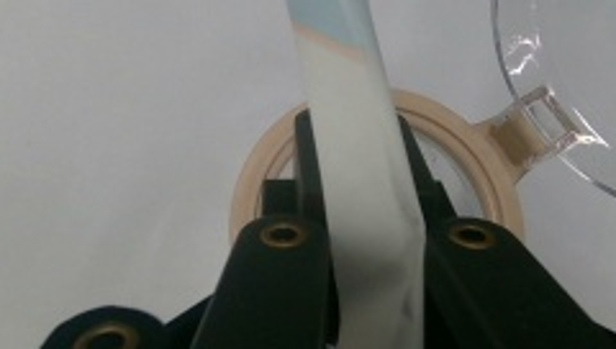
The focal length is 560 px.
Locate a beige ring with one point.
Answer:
(463, 132)

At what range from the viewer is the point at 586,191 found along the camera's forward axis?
0.838 feet

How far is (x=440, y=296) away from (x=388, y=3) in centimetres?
22.3

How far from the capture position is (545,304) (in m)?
0.065

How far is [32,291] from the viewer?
0.226 m

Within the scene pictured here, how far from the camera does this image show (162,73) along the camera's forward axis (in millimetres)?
252

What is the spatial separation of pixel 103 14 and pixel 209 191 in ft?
0.322

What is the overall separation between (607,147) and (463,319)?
0.303ft

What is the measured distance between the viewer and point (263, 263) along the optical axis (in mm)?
73

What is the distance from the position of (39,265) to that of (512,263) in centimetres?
20.9

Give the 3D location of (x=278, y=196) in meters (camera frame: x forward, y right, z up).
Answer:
(0.100, -0.005, -0.004)

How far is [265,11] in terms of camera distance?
26.3 cm

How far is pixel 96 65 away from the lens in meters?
0.251

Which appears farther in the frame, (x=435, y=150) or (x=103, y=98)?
(x=103, y=98)

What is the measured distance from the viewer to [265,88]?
25.4 centimetres

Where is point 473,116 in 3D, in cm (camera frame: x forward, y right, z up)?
(26.1, 7.8, 2.7)

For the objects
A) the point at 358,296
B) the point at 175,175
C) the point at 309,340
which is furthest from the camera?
the point at 175,175

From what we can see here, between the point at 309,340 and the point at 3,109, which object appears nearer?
the point at 309,340

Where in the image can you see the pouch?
(355,152)
